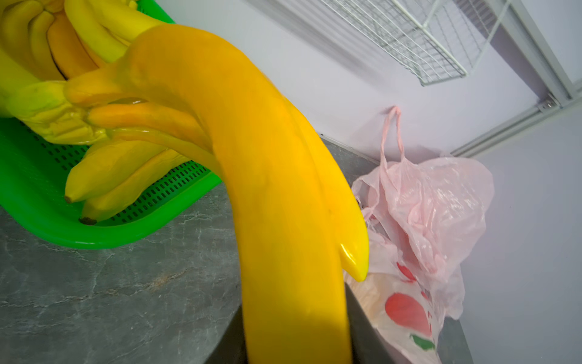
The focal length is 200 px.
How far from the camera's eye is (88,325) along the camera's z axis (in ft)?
0.688

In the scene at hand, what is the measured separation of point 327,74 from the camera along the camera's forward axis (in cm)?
45.8

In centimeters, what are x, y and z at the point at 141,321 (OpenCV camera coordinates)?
(-17.3, 15.0, 23.1)

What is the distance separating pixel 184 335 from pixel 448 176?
647 millimetres

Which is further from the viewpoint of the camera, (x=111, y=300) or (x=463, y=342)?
(x=463, y=342)

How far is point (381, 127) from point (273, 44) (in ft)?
1.176

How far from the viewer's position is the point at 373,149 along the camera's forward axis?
64.9 centimetres

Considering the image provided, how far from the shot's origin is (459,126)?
585mm

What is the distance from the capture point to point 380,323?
0.259 meters

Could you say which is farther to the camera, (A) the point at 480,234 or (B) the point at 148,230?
(A) the point at 480,234

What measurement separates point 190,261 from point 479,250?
73.9 cm

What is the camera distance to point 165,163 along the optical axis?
280mm

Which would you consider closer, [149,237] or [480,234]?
[149,237]

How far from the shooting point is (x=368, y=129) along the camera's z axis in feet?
1.924

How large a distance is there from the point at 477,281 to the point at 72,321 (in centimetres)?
82.6

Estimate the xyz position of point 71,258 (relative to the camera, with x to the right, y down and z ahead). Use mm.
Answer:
(-245, 82, 225)

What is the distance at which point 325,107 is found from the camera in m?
0.524
